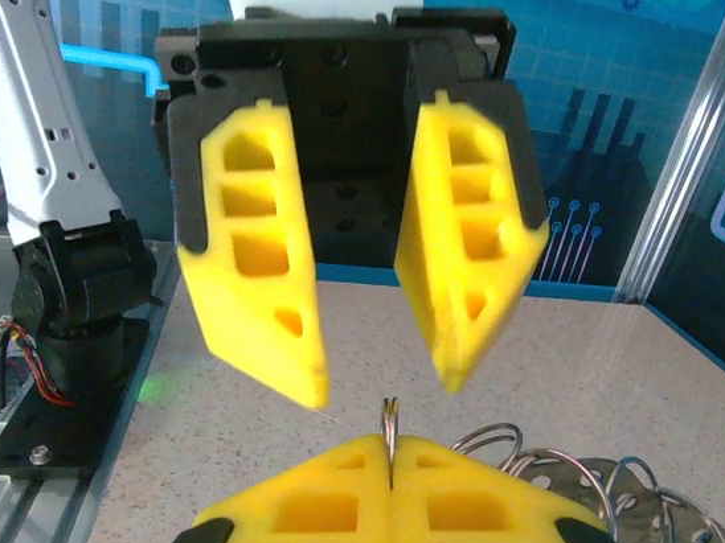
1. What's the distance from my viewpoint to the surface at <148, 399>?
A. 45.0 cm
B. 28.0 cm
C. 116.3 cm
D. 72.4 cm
A. 45.0 cm
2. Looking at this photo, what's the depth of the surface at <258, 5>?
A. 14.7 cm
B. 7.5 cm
A. 14.7 cm
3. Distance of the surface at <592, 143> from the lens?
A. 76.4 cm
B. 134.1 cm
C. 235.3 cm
A. 76.4 cm
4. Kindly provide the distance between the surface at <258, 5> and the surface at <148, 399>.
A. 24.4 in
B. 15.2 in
B. 15.2 in
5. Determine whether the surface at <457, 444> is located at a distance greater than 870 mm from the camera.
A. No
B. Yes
A. No
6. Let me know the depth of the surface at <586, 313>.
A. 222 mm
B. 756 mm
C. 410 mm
B. 756 mm
